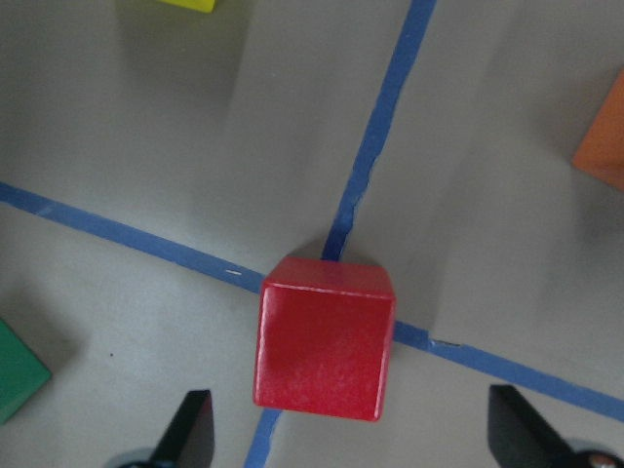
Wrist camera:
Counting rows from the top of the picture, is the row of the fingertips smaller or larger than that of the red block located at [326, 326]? Larger
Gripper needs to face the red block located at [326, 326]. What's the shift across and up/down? Left: 7 millimetres; up: 24 millimetres
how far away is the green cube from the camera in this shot 219 millimetres
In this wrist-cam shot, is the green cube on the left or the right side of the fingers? Left
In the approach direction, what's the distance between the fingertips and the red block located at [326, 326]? 6 millimetres
